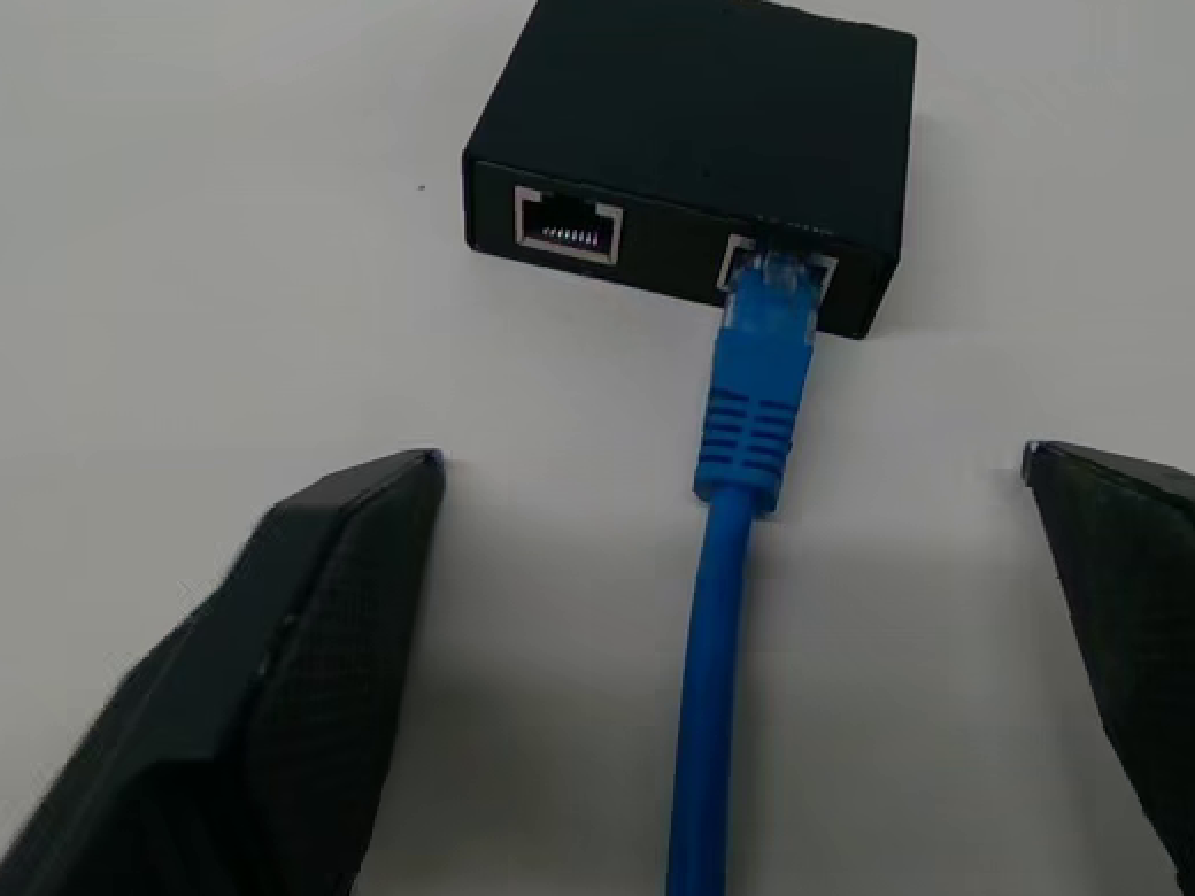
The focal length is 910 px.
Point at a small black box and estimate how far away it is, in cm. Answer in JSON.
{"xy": [672, 125], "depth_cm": 11.8}
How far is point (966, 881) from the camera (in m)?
0.091
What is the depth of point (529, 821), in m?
0.090
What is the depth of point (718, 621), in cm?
9.6
